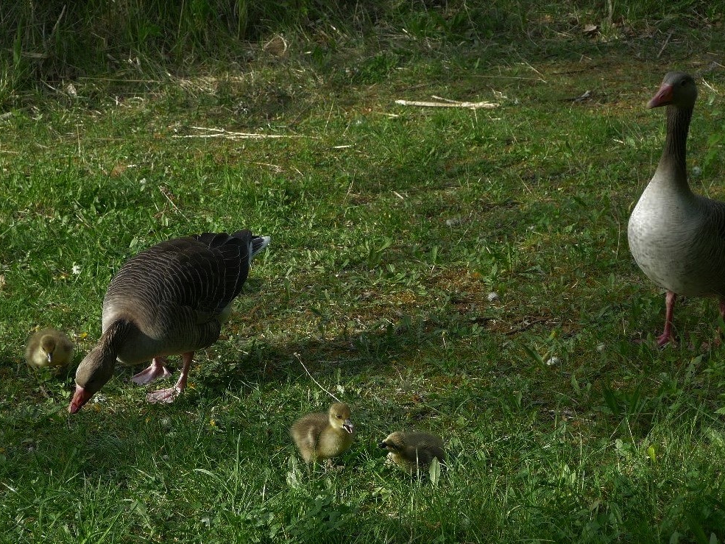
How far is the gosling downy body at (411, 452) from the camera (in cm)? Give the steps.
Endpoints: (378, 445), (443, 445)
Physical span: about 29.4 cm
Apparent span = 443 - 378 = 65 px
Focal length: about 1900 px
Depth = focal length * physical span / apparent span = 1900 * 29.4 / 65 = 859.4 cm
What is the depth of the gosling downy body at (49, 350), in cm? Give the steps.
Endpoints: (25, 348), (74, 348)
Physical span: about 27.1 cm
Apparent span = 74 - 25 = 49 px
Depth = focal length * physical span / apparent span = 1900 * 27.1 / 49 = 1050.8 cm
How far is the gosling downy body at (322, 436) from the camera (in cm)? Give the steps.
Endpoints: (296, 446), (352, 422)
Physical span: about 28.0 cm
Apparent span = sqrt((352 - 296)^2 + (446 - 422)^2) = 61 px
Depth = focal length * physical span / apparent span = 1900 * 28.0 / 61 = 872.1 cm
